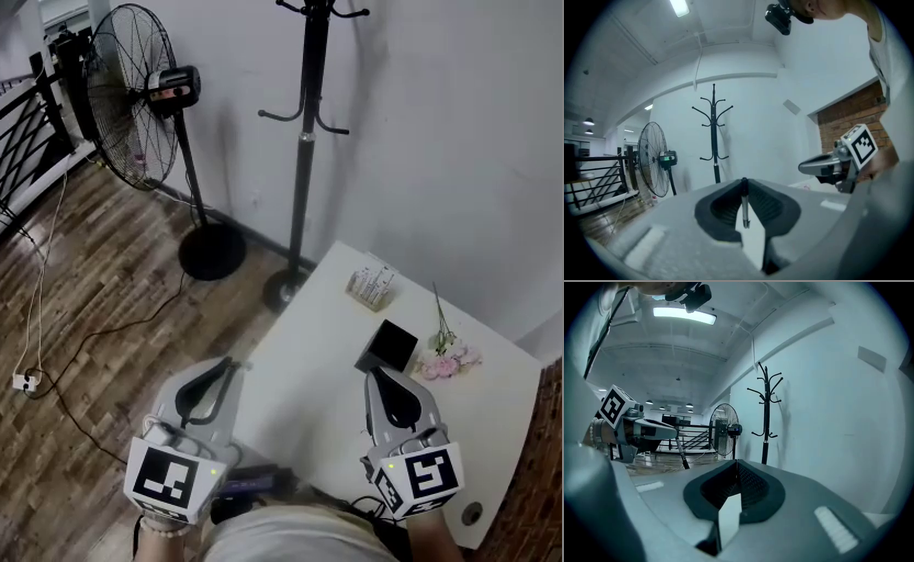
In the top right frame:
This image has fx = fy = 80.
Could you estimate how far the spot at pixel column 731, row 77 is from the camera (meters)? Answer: 1.037 meters.
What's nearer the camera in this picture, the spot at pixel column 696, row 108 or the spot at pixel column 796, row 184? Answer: The spot at pixel column 796, row 184.
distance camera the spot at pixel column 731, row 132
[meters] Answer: 0.953 meters.
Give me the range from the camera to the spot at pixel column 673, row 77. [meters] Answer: 1.003 meters.
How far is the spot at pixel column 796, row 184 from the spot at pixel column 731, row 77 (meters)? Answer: 1.487 meters.
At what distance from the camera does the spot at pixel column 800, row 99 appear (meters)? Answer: 0.829 meters.
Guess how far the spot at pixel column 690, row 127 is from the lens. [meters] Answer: 0.956 meters.
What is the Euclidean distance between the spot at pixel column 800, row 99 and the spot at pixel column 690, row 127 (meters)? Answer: 1.421 meters.
